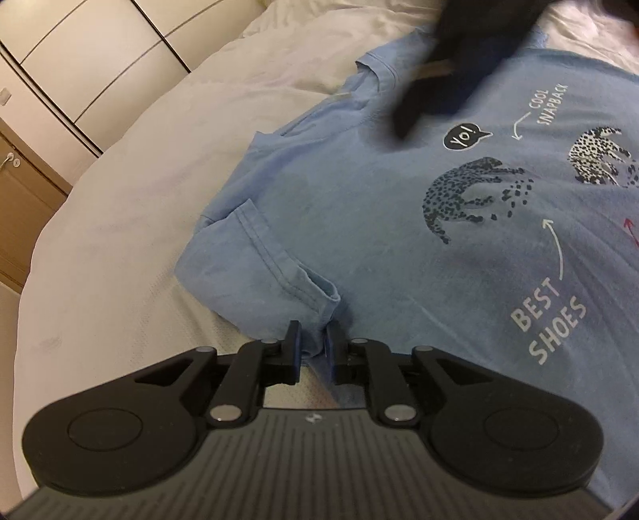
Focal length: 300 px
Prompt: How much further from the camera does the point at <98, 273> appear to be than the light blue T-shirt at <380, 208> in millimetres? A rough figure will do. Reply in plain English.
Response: Just about 127 millimetres.

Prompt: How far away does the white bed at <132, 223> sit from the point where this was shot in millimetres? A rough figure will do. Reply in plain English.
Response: The camera is 357 millimetres from the white bed at <132, 223>.

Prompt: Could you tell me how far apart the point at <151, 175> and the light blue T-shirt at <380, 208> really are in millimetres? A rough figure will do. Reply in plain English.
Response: About 392 millimetres apart.

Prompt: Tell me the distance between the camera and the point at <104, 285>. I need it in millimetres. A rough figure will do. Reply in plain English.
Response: 307 millimetres.

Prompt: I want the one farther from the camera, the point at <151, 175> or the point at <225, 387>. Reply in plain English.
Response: The point at <151, 175>, by depth.

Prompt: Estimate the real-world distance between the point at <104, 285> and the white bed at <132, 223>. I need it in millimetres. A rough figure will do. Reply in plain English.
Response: About 96 millimetres apart.

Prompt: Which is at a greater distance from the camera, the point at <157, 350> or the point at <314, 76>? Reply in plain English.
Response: The point at <314, 76> is further away.

